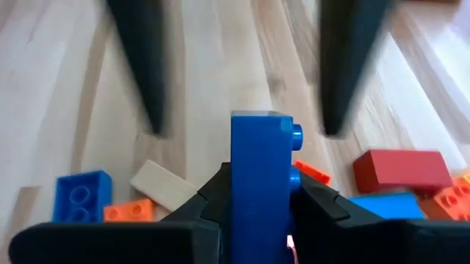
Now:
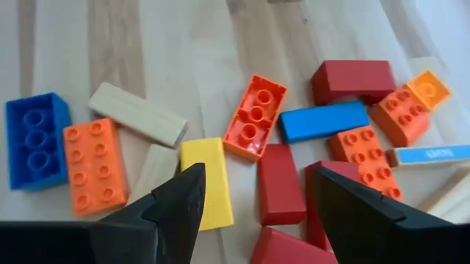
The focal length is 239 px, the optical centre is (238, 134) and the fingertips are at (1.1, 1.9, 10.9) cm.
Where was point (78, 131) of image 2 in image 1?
[119, 212]
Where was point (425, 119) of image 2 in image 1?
out of view
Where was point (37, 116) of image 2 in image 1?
[84, 193]
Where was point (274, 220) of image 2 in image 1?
out of view
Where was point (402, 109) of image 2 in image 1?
[462, 207]
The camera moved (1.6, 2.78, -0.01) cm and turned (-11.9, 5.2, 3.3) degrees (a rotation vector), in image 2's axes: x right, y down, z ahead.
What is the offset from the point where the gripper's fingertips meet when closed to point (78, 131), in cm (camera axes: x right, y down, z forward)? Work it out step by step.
Same point in image 1: (119, 212)
Lens distortion: small
Without the rotation = (119, 212) rotated by (11.9, -5.2, -3.3) degrees = (101, 170)
Parallax in y = 170 - 131 = 39 px
Pixels from centre = 170 - 134 = 36 px
Depth = (focal length * move down - pixels from centre * move ahead) / parallax = (239 * 2.78 - 36 * (-0.01)) / 39 = (664.42 - (-0.36)) / 39 = 664.78 / 39 = 17.0 cm
Right of the camera = (x - centre x) * depth / focal length = (78 - 238) * 17.0 / 239 = -11.4 cm
Down from the camera = (y - centre y) * depth / focal length = (131 - 134) * 17.0 / 239 = -0.2 cm
From the fingertips = (right, down, depth) - fingertips = (-11.4, -0.2, 17.0) - (1.1, 1.9, 10.9) = (-12.5, -2.1, 6.1) cm
Would the fingertips close on that exact spot? no
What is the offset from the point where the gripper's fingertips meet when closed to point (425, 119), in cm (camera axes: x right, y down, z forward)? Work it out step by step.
Same point in image 1: out of view, so can't triangulate
Depth ≈ 20.4 cm
Right of the camera ≈ 16.2 cm
Down from the camera ≈ -1.2 cm
From the fingertips = (right, down, depth) - fingertips = (16.2, -1.2, 20.4) - (1.1, 1.9, 10.9) = (15.1, -3.1, 9.5) cm
Would the fingertips close on that exact spot? no
